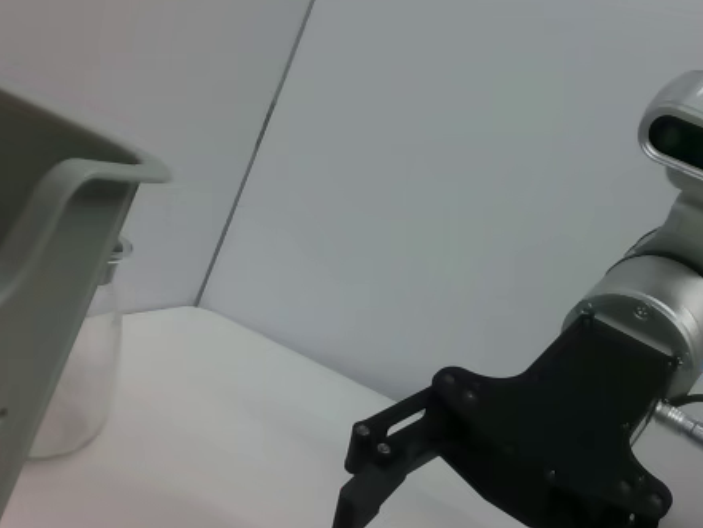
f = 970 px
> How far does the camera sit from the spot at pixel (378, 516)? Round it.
Close to 60 cm.
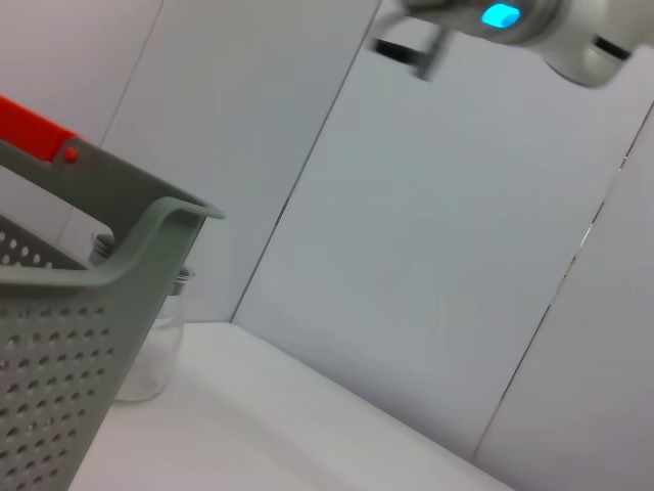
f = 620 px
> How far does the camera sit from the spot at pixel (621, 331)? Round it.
Close to 77 cm.
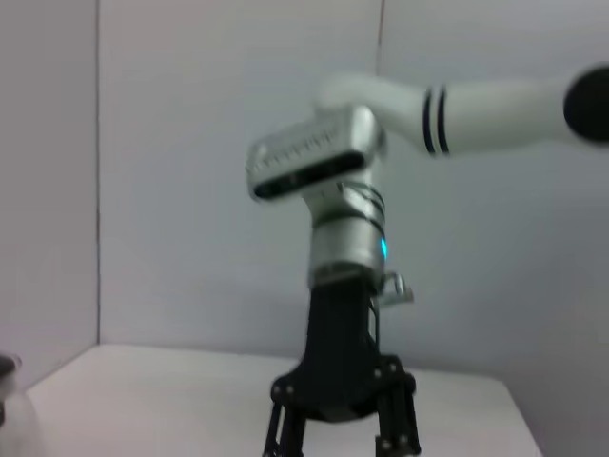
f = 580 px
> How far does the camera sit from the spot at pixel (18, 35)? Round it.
Close to 64 cm.
